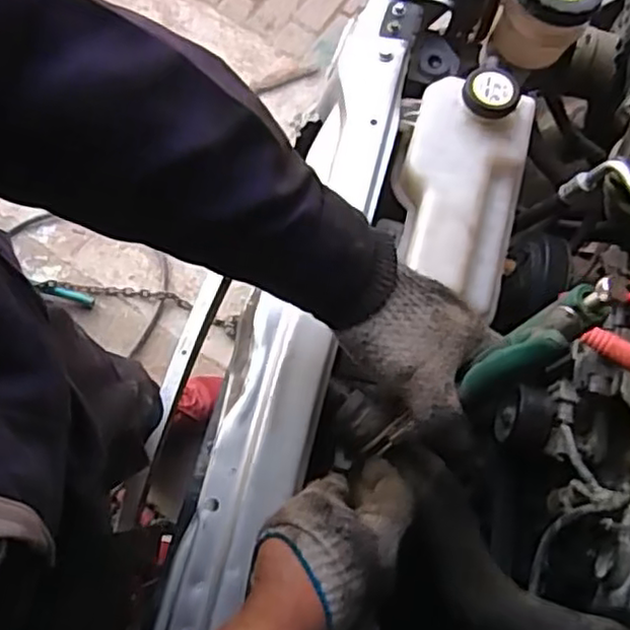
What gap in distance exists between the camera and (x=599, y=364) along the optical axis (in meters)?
0.586

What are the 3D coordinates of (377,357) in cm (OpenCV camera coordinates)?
(3.9, 2.7, 43.3)

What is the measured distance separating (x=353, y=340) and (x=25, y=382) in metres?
0.206

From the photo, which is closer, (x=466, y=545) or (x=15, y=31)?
(x=15, y=31)

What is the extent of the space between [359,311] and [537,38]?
47.5 centimetres

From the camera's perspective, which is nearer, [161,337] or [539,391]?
[539,391]

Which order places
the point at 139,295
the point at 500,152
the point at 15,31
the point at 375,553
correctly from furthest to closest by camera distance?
the point at 139,295, the point at 500,152, the point at 375,553, the point at 15,31

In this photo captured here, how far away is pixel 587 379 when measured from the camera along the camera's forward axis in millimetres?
582

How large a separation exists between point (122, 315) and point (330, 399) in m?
1.012

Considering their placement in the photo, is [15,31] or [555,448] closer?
[15,31]

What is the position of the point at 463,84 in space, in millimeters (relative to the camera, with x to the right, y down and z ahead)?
(138, -215, 641)

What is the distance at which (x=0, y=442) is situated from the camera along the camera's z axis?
0.261 meters

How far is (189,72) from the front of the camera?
33.7 centimetres

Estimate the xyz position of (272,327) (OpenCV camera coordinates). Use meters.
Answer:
(-0.034, 0.010, 0.545)

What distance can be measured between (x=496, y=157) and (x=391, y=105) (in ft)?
0.351

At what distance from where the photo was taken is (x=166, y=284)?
5.045 feet

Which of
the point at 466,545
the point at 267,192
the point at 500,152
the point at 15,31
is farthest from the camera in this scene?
the point at 500,152

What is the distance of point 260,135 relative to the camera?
0.375 meters

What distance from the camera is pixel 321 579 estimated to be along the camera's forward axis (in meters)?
0.419

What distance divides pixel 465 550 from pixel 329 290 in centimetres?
24.3

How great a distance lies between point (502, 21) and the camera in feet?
2.443

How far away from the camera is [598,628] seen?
0.526 m
